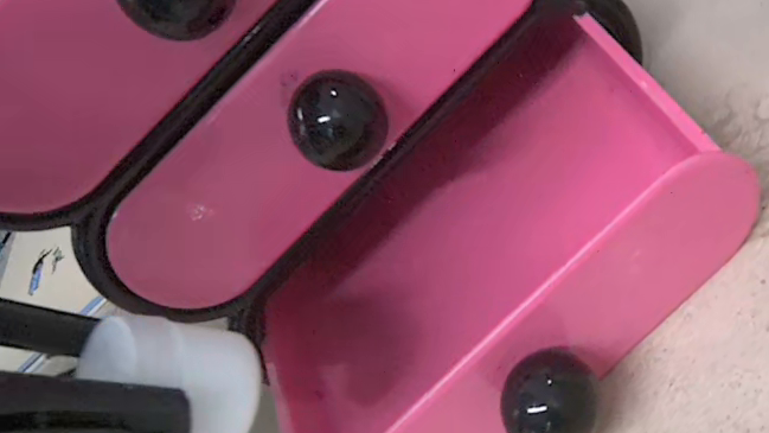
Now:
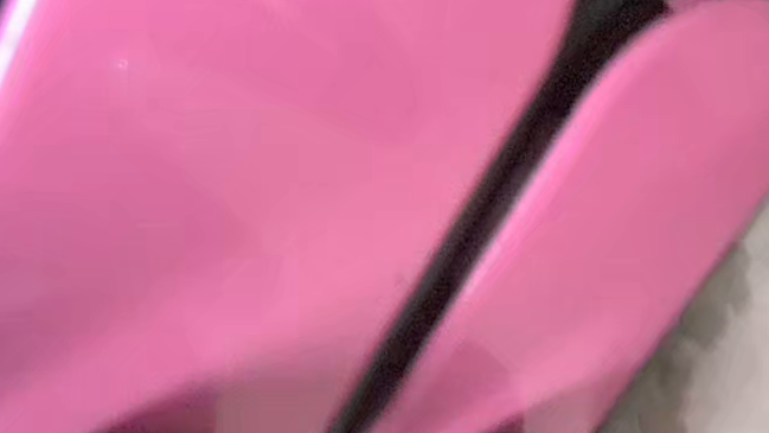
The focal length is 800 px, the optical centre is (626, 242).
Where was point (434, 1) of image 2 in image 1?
out of view
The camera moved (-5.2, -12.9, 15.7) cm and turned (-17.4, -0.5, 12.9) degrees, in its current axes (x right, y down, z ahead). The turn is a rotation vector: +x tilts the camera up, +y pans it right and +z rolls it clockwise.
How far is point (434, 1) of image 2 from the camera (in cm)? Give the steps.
Same point in image 1: out of view, so can't triangulate
Estimated depth ≈ 8.0 cm
